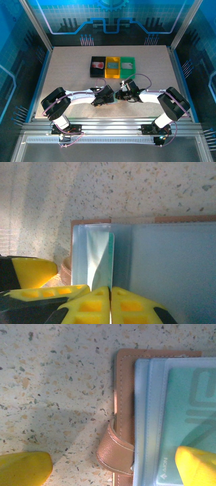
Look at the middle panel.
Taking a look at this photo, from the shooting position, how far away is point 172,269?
0.079 meters

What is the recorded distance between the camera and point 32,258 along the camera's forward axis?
0.189 metres

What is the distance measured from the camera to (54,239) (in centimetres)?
19.2

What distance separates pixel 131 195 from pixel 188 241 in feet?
0.181

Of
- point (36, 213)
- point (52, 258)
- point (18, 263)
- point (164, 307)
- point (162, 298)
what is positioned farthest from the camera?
point (36, 213)

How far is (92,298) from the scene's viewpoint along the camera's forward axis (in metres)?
0.072

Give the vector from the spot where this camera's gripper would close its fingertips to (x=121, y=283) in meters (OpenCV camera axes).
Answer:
(0.010, -0.003, 0.014)

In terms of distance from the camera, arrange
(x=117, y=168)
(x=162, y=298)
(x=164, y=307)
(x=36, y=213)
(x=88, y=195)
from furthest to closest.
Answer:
(x=36, y=213)
(x=88, y=195)
(x=117, y=168)
(x=162, y=298)
(x=164, y=307)

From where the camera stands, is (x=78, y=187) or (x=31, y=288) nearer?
(x=78, y=187)

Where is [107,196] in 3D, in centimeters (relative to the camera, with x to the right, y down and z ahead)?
(-0.1, -4.4, 12.1)

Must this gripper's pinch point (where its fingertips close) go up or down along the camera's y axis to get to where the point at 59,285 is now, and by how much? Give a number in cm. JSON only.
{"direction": "down", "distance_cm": 2.5}

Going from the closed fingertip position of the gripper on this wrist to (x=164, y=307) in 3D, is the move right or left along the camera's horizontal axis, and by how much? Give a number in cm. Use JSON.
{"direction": "right", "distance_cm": 2.5}

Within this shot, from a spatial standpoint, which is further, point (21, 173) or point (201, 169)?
point (21, 173)

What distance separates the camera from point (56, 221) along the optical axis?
7.29 inches

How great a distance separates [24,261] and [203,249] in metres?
0.193

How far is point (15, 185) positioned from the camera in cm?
30.8

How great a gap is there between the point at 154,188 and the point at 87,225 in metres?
0.072

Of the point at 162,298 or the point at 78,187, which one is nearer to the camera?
the point at 162,298

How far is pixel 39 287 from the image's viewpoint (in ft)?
0.611

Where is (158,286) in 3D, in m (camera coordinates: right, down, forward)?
(0.032, 0.027, 0.085)

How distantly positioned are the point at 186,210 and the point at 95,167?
0.311ft

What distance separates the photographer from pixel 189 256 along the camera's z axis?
0.073m

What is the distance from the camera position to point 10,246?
365mm

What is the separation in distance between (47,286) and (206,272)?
0.719 ft

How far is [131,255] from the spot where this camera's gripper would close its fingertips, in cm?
3.1

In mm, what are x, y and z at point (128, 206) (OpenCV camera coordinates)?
(16, -30, 106)

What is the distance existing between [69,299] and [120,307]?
4.2 centimetres
